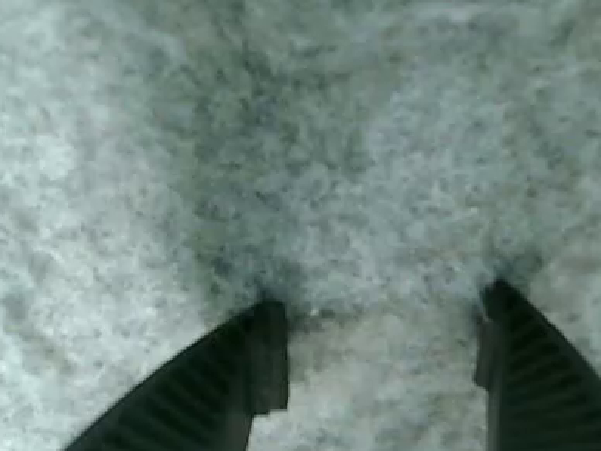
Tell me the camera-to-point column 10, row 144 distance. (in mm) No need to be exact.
roughly 128 mm

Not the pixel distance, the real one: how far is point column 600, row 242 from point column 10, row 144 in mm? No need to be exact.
roughly 113 mm

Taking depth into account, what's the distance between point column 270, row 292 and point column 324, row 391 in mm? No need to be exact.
roughly 25 mm

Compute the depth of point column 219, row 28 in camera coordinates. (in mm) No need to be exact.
roughly 115 mm

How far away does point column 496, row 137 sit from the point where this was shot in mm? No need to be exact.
roughly 124 mm

